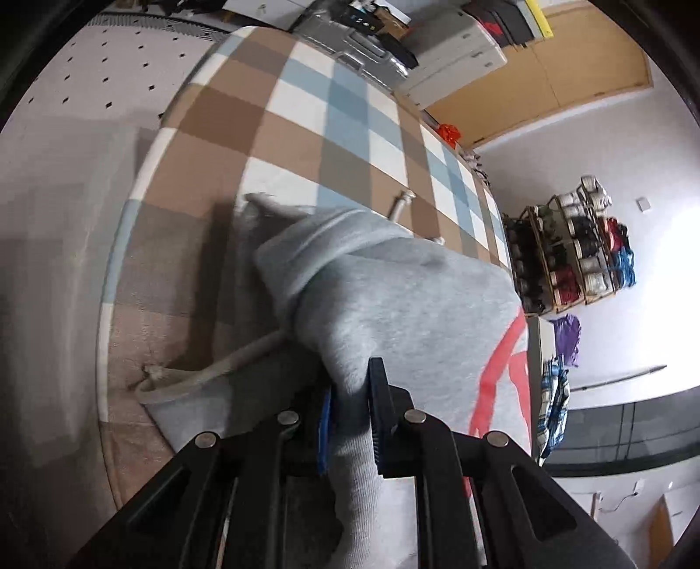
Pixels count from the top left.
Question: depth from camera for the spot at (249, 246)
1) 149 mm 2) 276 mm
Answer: 1

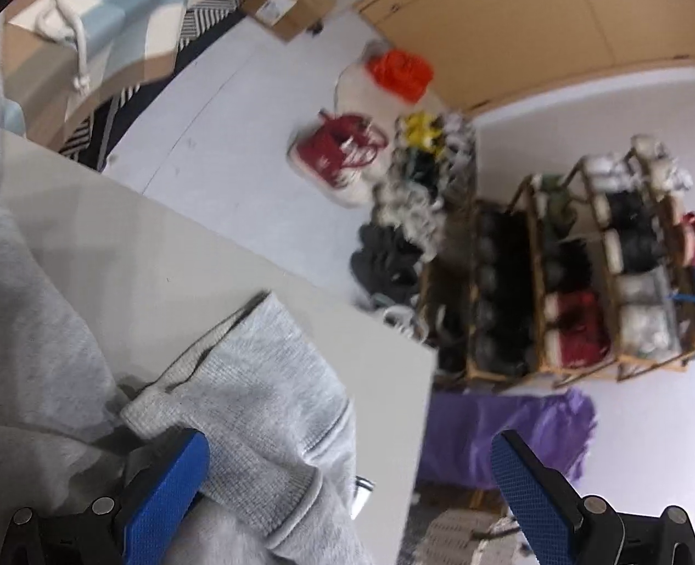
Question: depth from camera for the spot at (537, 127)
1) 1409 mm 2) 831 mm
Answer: 1

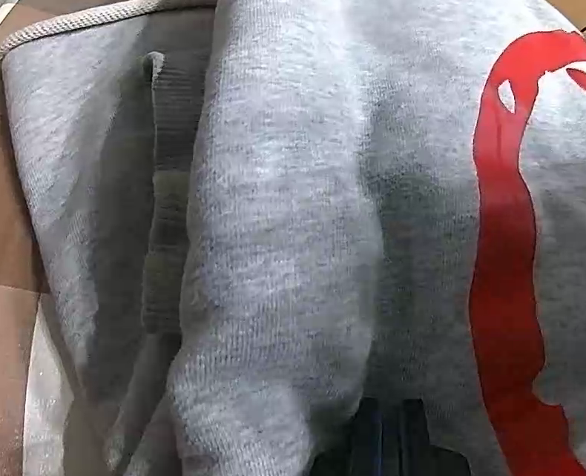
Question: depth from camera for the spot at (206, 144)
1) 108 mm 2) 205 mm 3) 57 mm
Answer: 1

